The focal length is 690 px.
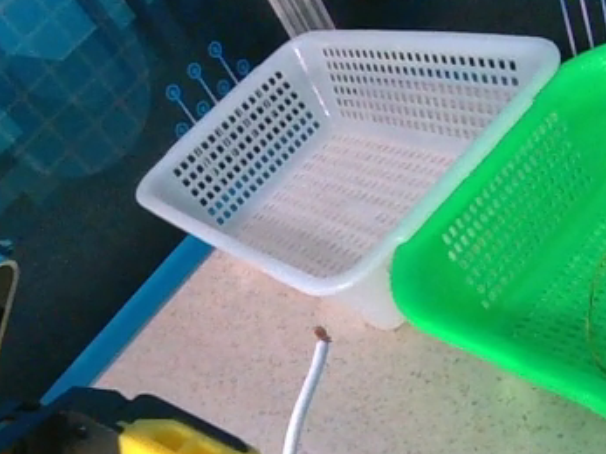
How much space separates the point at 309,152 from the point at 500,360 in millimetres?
455

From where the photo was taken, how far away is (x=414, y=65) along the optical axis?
646mm

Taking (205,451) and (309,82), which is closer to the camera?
(205,451)

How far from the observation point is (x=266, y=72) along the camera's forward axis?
2.465 feet

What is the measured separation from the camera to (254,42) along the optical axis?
833 mm

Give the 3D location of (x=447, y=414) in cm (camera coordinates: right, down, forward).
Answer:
(9.8, 12.7, 45.7)

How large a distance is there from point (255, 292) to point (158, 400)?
0.448 m

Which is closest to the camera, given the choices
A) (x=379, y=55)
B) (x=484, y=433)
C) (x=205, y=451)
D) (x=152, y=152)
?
(x=205, y=451)

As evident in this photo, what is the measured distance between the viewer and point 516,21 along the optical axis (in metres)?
0.684

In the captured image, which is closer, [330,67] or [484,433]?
[484,433]

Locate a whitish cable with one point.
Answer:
[303,400]

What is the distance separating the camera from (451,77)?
2.024 feet

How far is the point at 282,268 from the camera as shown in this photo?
19.12 inches

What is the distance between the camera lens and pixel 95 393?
204 millimetres

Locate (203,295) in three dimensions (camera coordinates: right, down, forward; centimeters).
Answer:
(-10.2, 7.1, 69.3)

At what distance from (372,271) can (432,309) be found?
0.054 meters

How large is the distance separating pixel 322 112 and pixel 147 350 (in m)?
0.325

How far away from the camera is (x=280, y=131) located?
0.766m
